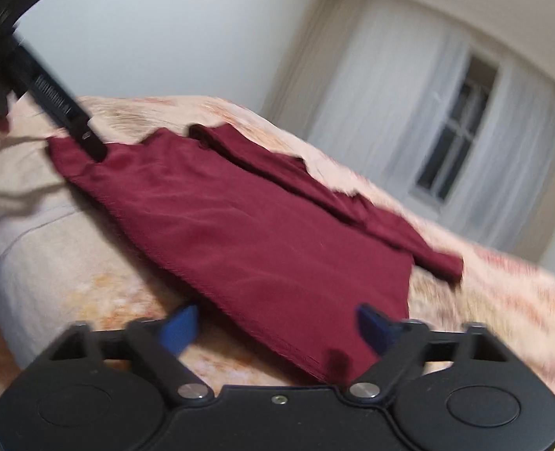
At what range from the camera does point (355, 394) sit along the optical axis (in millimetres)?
54

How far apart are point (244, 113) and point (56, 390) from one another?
91.4 centimetres

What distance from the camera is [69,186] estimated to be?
202 millimetres

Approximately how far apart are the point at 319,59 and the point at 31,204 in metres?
3.000

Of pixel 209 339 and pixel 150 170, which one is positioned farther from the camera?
pixel 150 170

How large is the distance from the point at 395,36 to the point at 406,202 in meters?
1.670

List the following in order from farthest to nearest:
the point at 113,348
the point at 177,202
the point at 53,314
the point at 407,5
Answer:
the point at 407,5 → the point at 177,202 → the point at 53,314 → the point at 113,348

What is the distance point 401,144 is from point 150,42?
2.241 m

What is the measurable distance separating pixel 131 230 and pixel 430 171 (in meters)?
3.566

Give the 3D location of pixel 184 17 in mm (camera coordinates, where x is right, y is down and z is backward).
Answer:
(-583, -1318, -1436)

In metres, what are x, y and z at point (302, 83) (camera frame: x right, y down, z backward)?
(0.251, -1.428, -2.702)

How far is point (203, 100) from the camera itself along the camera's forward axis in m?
0.810

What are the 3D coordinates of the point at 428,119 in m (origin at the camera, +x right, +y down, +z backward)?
(1.402, -1.000, -2.347)

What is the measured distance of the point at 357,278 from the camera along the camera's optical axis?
0.917 ft

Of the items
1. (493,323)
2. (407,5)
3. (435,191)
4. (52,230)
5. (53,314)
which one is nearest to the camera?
(53,314)

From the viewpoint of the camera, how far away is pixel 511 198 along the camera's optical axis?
2.098 meters

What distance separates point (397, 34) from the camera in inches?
88.77

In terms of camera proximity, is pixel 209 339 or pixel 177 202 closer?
pixel 209 339

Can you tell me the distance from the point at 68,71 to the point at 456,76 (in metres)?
3.006

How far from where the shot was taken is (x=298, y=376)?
0.420ft

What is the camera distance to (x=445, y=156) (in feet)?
9.819

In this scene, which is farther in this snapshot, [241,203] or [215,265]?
[241,203]

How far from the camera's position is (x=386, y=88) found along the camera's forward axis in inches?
96.30
